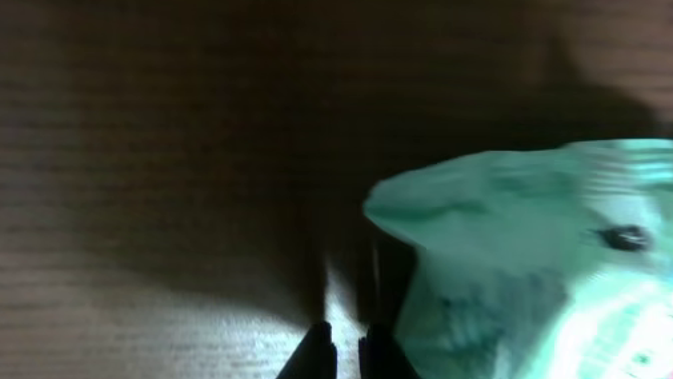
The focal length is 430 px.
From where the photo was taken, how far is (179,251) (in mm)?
86

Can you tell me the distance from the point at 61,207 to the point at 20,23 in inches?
1.23

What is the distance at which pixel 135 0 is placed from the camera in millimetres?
68

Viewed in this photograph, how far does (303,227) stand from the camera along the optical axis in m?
0.088

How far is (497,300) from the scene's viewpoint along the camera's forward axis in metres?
0.078

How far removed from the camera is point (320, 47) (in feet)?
0.244

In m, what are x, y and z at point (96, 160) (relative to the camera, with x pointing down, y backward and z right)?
(-0.005, -0.077, -0.042)

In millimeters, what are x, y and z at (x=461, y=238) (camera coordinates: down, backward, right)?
(9, -76, 22)

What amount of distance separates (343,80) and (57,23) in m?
0.046

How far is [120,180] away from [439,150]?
0.060 m

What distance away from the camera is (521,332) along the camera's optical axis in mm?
76

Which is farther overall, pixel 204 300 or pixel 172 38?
pixel 204 300

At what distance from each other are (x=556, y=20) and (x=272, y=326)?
84 millimetres

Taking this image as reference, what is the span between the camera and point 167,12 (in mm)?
69

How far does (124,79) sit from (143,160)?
1.4cm

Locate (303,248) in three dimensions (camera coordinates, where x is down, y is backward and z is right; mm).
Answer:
(12, -90, -7)

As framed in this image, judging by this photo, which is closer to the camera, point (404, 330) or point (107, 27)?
point (107, 27)

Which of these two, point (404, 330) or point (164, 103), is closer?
point (164, 103)

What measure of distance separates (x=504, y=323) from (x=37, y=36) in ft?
0.301

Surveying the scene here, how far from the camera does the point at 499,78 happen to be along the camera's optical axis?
0.081 metres

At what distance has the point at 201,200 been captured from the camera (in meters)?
0.083
